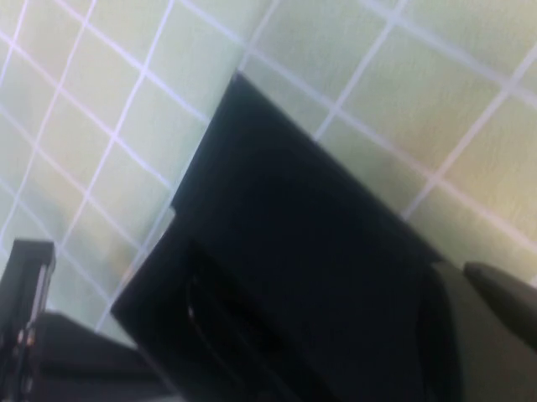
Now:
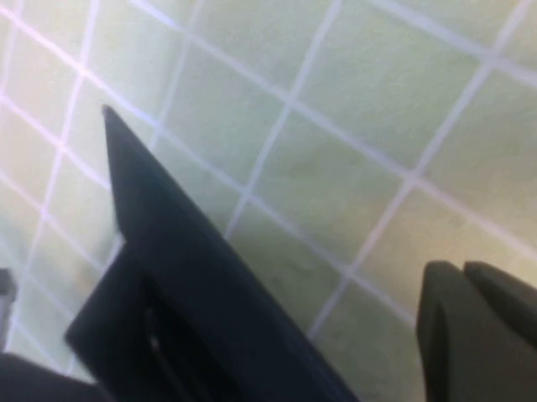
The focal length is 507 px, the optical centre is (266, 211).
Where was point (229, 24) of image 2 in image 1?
[288, 43]
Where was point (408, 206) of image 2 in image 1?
[430, 201]
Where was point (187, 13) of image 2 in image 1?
[251, 31]
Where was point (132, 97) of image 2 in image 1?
[190, 97]
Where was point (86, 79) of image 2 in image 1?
[146, 78]
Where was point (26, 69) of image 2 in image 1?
[88, 65]
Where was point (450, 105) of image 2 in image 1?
[472, 121]
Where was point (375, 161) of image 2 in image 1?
[405, 163]
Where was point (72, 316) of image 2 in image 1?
[103, 292]
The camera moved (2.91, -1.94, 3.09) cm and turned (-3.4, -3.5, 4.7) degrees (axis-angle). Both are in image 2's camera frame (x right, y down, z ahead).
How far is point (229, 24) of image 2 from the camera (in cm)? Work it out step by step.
In image 1: (288, 43)
Lens distortion: small
With the camera's turn undone = (288, 43) rotated by (3.4, 3.5, -4.7) degrees = (304, 6)
Parallax in x = 304 − 229 = 75 px
Pixels from centre = 304 − 266 = 38 px
Depth = (focal length × move right − pixels from centre × move ahead) ÷ parallax = (507 × 2.91 − 38 × 3.09) ÷ 75 = (1475.37 − 117.42) ÷ 75 = 1357.95 ÷ 75 = 18.1 cm
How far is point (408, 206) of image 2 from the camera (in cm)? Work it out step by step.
In image 1: (430, 201)
Lens distortion: small
With the camera's turn undone = (430, 201) rotated by (3.4, 3.5, -4.7) degrees = (463, 155)
Parallax in x = 463 − 408 = 55 px
Pixels from centre = 463 − 266 = 197 px
Depth = (focal length × move right − pixels from centre × move ahead) ÷ parallax = (507 × 2.91 − 197 × 3.09) ÷ 55 = (1475.37 − 608.73) ÷ 55 = 866.64 ÷ 55 = 15.8 cm
